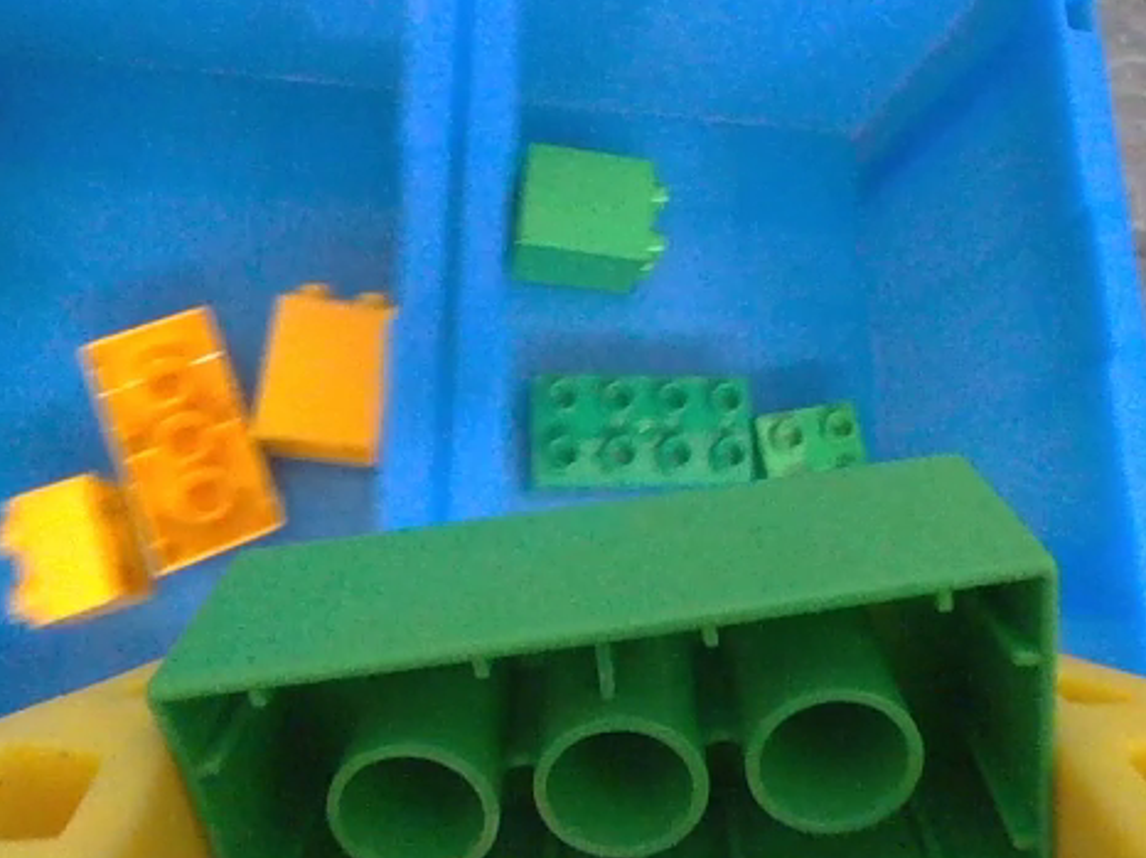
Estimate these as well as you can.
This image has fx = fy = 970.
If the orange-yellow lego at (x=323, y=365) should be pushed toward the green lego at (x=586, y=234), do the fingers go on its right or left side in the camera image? left
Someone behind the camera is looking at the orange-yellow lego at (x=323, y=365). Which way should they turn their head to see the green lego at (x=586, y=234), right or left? right
